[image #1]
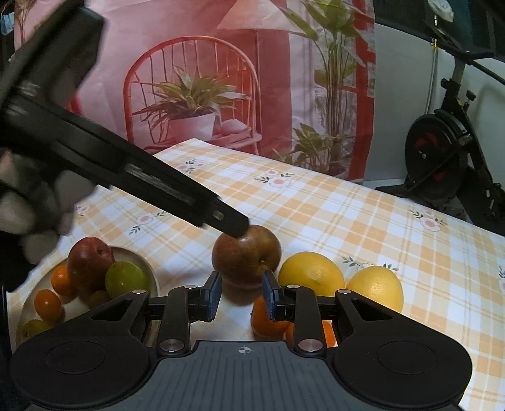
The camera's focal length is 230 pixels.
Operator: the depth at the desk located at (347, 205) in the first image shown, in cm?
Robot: 33.3 cm or so.
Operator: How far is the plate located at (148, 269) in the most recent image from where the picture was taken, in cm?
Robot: The camera is 22.7 cm from the plate located at (148, 269) in the most recent image.
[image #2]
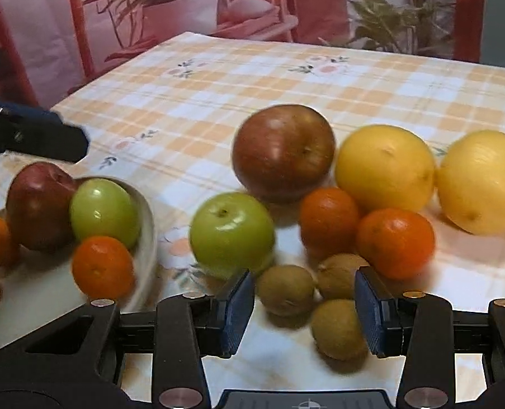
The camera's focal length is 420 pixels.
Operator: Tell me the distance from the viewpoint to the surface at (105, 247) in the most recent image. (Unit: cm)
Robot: The depth is 22.5 cm.
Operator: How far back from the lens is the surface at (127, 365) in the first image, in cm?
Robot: It's roughly 4.3 cm from the lens.
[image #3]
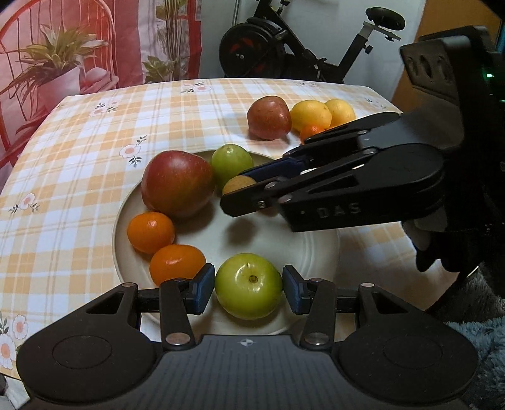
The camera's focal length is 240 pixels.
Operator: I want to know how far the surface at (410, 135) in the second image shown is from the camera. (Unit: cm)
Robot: The camera is 21.3 cm from the surface at (410, 135) in the second image shown.
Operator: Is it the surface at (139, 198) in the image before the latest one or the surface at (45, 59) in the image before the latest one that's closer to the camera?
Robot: The surface at (139, 198) in the image before the latest one is nearer.
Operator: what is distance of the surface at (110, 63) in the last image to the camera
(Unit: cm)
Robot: About 52.3 cm from the camera.
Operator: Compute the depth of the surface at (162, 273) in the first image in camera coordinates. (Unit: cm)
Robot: Its depth is about 25.8 cm.
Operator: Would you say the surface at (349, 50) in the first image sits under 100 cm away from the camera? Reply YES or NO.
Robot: YES
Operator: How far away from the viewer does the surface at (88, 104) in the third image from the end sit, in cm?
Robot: Roughly 51.1 cm from the viewpoint.
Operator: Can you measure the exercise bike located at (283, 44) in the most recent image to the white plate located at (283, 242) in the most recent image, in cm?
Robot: About 135.7 cm.
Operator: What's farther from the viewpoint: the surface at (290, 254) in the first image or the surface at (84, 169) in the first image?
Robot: It would be the surface at (290, 254) in the first image.
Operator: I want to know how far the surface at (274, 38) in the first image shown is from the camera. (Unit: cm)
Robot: 55.2 cm, roughly.
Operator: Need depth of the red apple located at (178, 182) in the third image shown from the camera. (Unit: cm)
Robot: Depth: 18.2 cm.
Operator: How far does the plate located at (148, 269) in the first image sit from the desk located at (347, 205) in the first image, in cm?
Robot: Approximately 28.7 cm.
